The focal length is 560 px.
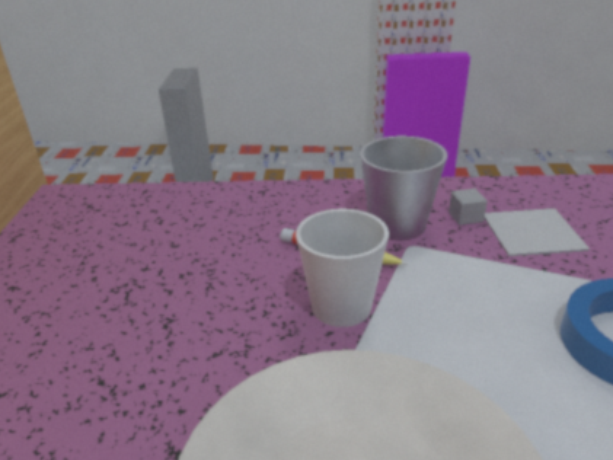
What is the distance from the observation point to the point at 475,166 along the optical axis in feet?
9.128

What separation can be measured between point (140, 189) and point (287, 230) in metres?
0.226

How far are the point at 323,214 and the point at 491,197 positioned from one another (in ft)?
0.845

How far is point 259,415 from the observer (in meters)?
0.370

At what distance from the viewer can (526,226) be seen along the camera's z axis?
0.582m

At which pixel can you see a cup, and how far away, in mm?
(402, 188), 530 mm

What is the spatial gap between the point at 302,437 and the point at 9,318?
297 mm

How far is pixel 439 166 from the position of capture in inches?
20.83

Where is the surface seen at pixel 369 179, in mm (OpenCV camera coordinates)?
(60, -48, 548)

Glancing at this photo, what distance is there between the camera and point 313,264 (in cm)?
43.0

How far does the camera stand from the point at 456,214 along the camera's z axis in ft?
1.950

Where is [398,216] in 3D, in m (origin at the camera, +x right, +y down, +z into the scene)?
(0.089, -0.013, 0.552)

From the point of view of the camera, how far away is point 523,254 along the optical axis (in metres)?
0.543

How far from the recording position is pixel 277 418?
0.372m
